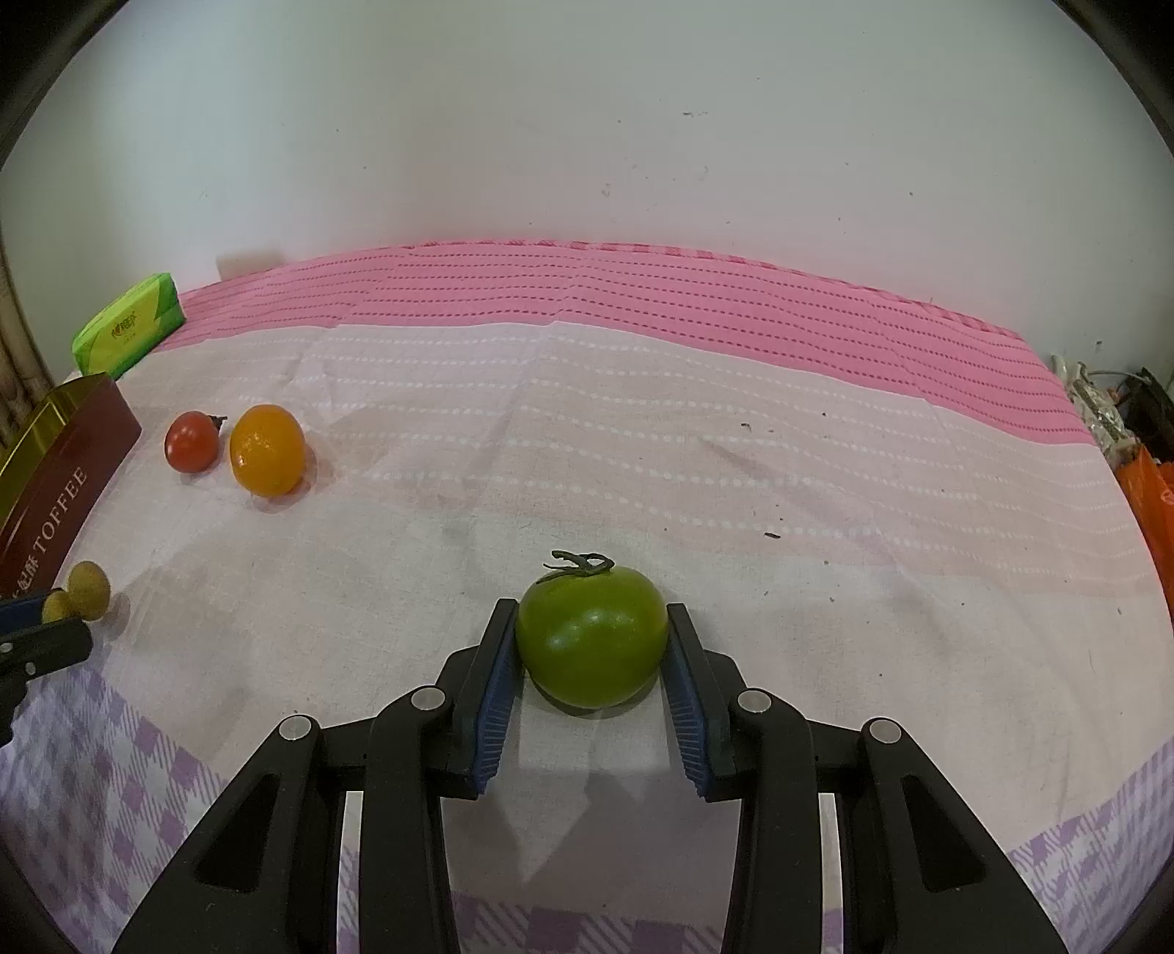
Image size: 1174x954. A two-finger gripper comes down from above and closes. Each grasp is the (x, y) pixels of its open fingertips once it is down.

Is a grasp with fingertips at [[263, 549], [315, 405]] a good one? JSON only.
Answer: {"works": true}

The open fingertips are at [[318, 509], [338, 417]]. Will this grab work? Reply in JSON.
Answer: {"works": false, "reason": "slips"}

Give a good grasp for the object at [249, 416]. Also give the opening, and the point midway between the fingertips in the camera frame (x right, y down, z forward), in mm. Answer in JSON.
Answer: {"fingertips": [[227, 508], [330, 430]], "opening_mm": 57, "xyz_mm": [-128, -12, 155]}

